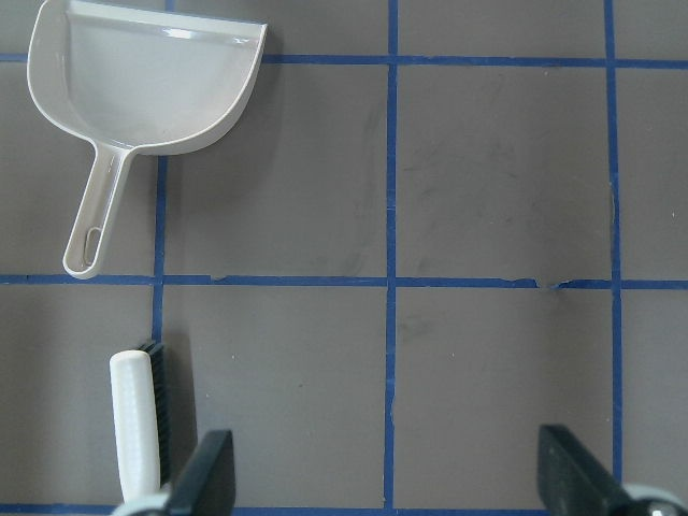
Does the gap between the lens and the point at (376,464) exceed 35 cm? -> yes
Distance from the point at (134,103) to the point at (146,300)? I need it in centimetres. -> approx. 20.9 cm
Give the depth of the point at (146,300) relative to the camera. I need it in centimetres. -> approx. 51.7 cm
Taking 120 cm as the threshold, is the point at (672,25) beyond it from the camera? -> no
